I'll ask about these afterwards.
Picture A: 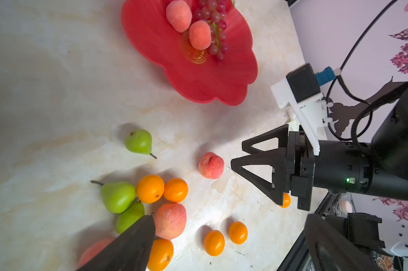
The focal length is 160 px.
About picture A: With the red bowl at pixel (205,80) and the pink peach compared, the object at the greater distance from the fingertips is the red bowl.
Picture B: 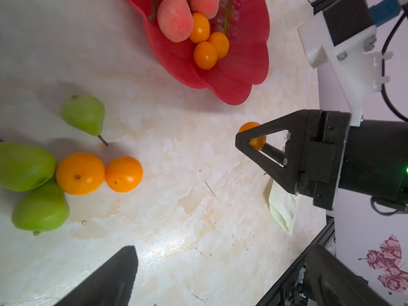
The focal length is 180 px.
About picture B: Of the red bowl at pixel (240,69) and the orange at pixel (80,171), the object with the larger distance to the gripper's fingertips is the red bowl.
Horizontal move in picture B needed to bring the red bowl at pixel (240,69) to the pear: left.
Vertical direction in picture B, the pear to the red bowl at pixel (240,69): up.
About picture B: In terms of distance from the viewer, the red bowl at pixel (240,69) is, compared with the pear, farther.
